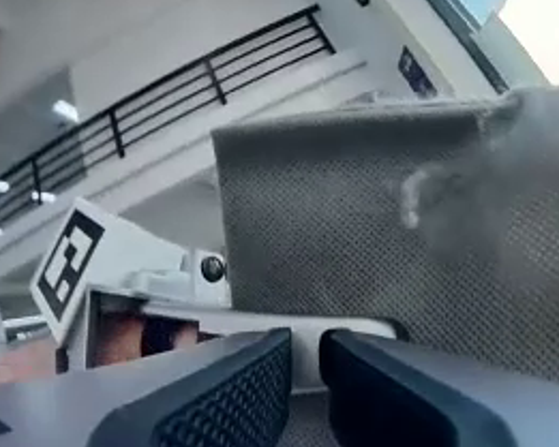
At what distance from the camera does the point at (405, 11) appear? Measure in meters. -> 1.812 meters
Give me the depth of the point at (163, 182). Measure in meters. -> 3.093 meters
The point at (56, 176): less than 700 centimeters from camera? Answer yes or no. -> yes
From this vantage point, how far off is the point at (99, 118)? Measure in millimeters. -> 3470 millimeters
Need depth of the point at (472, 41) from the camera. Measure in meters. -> 1.667 meters
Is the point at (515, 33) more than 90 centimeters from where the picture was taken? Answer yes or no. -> yes
